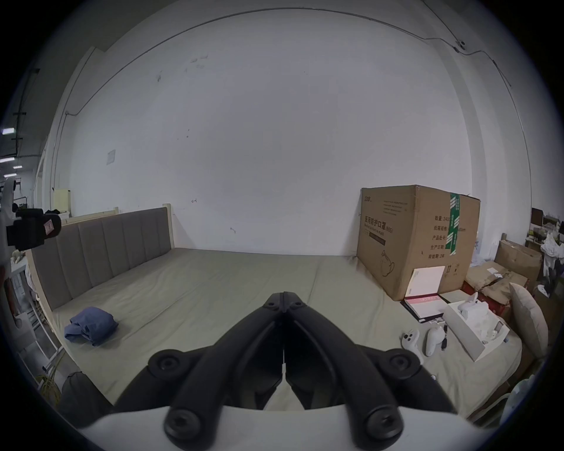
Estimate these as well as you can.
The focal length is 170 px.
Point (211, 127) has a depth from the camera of 43 inches.
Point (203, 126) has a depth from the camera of 43 inches.
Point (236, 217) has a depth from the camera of 47 inches.
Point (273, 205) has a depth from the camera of 46 inches.
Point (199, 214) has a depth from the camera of 48 inches.
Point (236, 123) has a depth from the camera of 42 inches.
